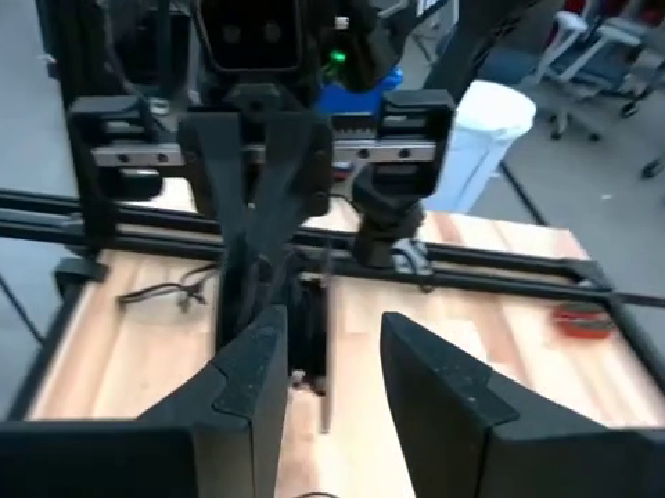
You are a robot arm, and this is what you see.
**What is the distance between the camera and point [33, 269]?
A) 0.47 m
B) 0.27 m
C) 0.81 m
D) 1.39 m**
D

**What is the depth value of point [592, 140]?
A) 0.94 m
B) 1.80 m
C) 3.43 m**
C

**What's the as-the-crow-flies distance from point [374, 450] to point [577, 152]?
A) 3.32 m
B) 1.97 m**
A

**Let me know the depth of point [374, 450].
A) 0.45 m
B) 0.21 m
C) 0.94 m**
A

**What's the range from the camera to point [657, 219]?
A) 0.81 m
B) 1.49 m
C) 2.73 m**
C

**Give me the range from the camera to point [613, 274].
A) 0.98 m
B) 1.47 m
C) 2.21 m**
C

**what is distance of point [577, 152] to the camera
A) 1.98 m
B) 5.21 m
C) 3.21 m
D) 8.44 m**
C

